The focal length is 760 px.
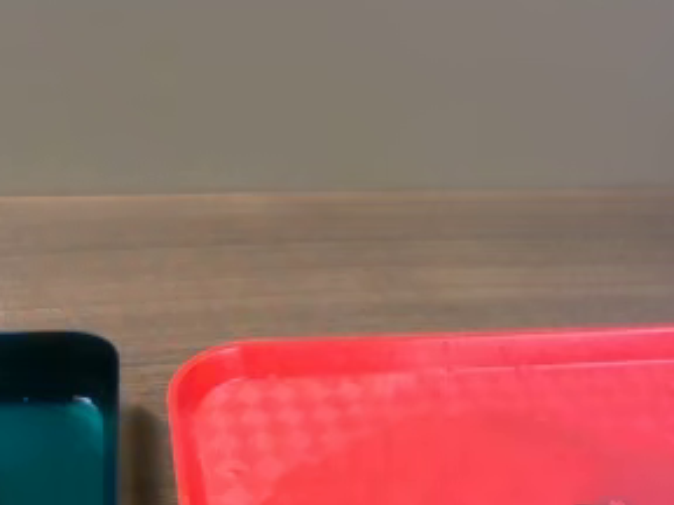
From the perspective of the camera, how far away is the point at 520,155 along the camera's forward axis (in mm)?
677

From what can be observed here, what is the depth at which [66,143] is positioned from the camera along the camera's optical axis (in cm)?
56.2

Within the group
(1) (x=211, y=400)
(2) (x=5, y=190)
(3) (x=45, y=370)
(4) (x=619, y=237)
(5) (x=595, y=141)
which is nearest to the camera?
(3) (x=45, y=370)

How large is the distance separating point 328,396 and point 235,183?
0.269 meters

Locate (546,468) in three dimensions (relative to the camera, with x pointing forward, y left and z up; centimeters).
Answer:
(36.8, -9.3, -9.9)

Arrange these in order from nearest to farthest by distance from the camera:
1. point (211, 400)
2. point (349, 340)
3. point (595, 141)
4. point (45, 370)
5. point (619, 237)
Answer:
point (45, 370) → point (211, 400) → point (349, 340) → point (619, 237) → point (595, 141)

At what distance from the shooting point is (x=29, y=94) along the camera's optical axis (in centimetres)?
53.7

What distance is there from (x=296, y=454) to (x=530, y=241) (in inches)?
12.00

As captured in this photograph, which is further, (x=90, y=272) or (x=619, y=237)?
(x=619, y=237)

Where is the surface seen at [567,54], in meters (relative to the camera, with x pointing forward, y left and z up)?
(0.646, -0.174, 0.153)

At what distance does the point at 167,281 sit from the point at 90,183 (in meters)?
0.151

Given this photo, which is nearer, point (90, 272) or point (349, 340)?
point (349, 340)

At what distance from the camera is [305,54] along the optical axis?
0.584m

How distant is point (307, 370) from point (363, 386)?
3.0 centimetres

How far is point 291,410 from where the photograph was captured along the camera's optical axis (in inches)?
14.98

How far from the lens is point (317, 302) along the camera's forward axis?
0.480m

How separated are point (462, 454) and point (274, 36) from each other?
34.1cm

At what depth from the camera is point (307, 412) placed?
1.249 ft

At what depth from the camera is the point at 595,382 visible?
436mm

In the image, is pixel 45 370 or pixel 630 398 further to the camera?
pixel 630 398

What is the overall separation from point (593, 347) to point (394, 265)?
5.45 inches

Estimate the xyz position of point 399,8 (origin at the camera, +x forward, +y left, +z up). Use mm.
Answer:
(588, -42, 180)

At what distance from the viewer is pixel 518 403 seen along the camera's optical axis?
0.410 meters
